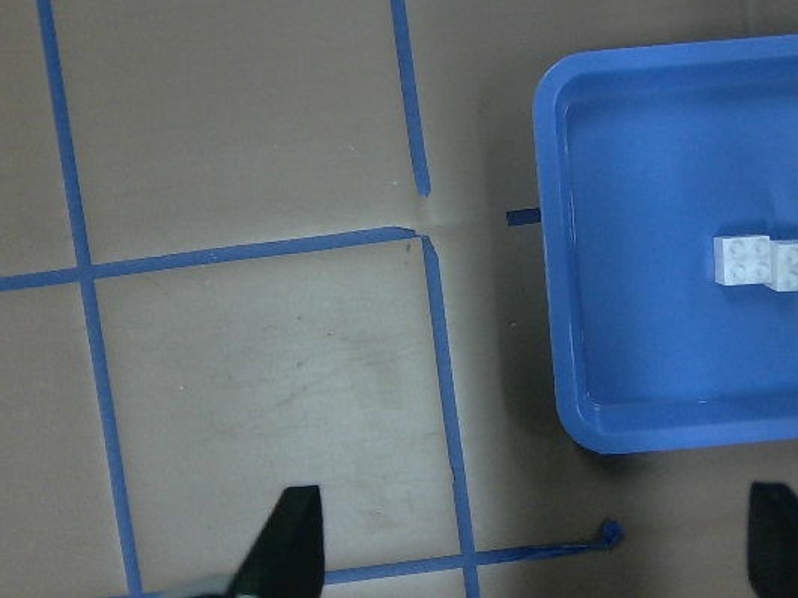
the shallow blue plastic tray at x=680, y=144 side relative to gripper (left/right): right
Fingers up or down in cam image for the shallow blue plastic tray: up
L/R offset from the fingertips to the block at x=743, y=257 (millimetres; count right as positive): 159
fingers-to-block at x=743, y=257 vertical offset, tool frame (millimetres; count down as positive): -12
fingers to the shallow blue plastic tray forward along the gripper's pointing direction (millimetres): 336
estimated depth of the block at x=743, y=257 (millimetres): 468
